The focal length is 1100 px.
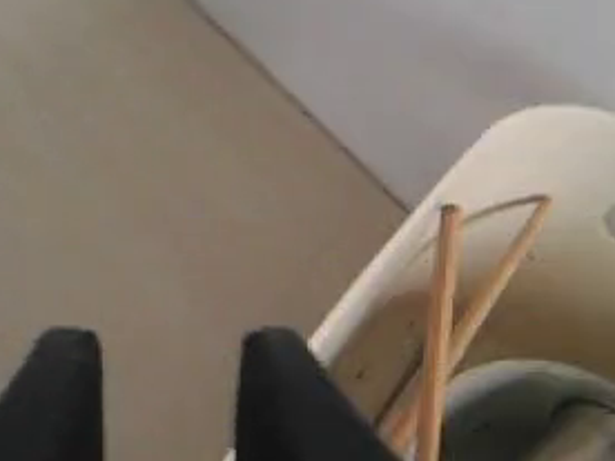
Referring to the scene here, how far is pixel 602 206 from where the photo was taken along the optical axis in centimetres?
40.6

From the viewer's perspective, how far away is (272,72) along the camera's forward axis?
1.706 feet

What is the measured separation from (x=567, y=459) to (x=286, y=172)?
0.17 m

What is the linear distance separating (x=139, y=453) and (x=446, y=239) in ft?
0.46

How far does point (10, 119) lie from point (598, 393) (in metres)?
0.26

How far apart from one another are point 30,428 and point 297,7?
41.0cm

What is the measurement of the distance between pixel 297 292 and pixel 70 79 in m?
0.14

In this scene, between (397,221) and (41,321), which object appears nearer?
(41,321)

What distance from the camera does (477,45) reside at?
1.416ft

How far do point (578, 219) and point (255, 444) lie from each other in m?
0.33

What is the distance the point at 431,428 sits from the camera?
35.7cm

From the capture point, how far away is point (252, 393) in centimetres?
10.5

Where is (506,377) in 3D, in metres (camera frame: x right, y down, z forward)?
(0.068, 0.050, 0.407)

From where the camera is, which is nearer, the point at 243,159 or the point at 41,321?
the point at 41,321

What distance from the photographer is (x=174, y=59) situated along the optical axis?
50.9 centimetres

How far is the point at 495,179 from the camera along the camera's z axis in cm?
38.1

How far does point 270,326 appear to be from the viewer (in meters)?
0.46

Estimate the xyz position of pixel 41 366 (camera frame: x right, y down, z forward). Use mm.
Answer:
(-25, 13, 105)

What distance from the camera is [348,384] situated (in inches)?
17.74

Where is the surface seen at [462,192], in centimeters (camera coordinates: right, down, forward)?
(4.9, -1.3, 36.5)
